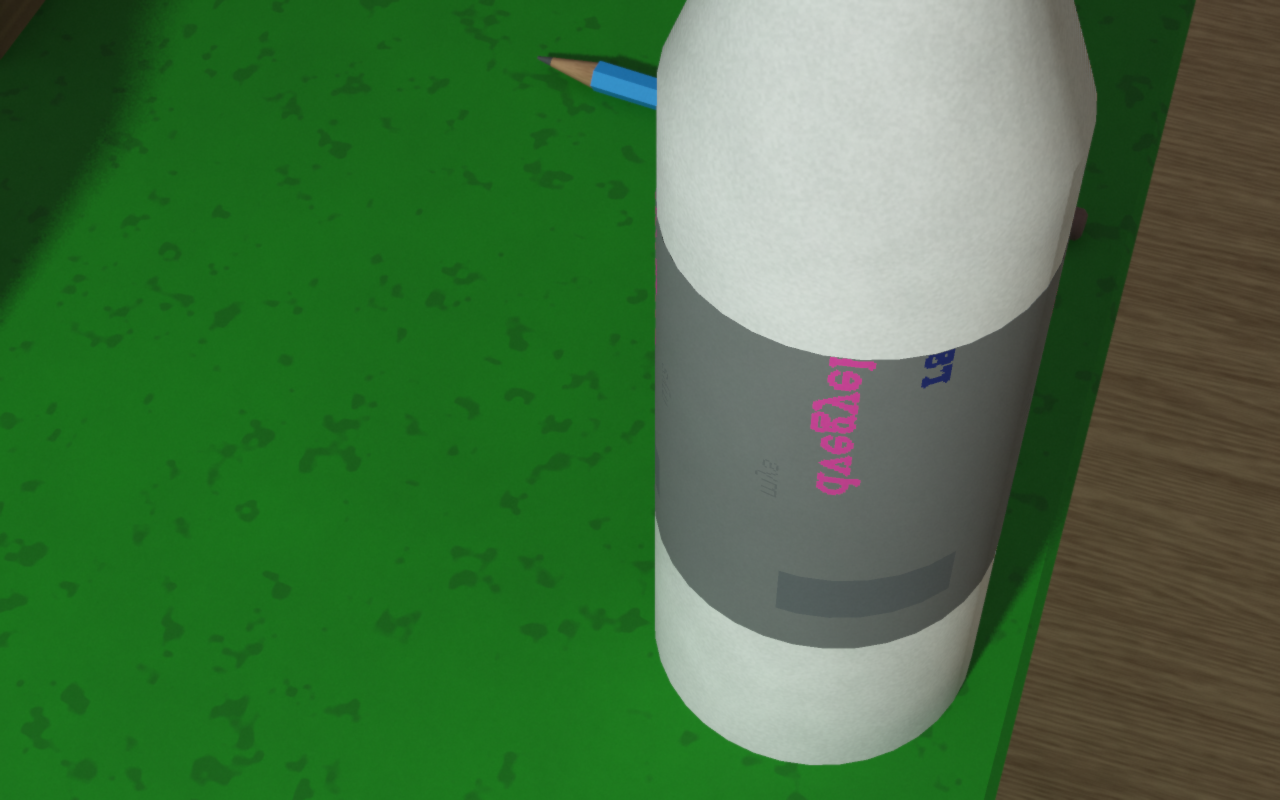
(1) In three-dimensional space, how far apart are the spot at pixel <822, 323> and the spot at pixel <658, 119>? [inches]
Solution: 1.4
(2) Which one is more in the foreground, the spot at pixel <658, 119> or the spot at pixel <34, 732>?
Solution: spot at pixel <658, 119>
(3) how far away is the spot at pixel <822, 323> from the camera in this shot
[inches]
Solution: 11.0
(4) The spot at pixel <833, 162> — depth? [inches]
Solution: 10.3
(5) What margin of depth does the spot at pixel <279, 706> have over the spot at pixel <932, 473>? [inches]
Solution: 2.9
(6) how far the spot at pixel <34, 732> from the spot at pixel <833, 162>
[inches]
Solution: 7.9
